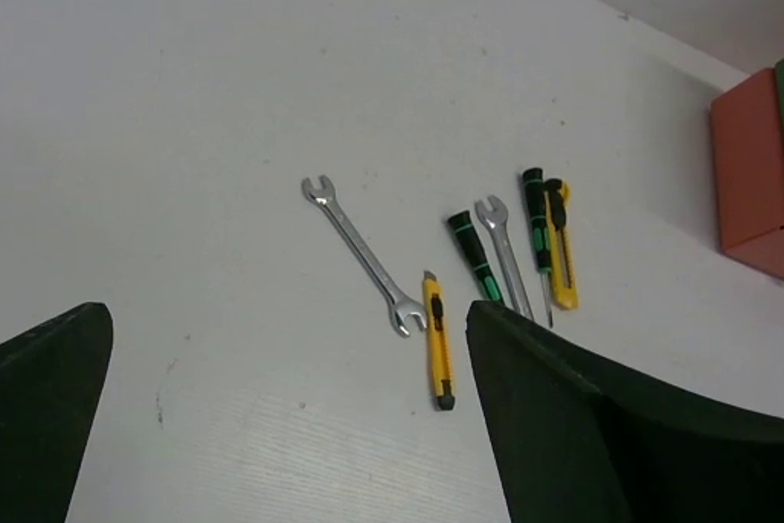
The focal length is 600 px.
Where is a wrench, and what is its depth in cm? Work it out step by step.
Position in the image: (403, 308)
Opposite edges: (320, 188), (408, 316)
Size in the image = √((408 - 320)² + (316 - 188)²) = 155 px
Physical size ≈ 11.8 cm
Distance from the camera = focal length × physical size / size in the image = 600 × 11.8 / 155 = 45.7 cm
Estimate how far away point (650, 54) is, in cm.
67.2
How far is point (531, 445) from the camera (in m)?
0.109
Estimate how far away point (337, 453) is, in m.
0.399
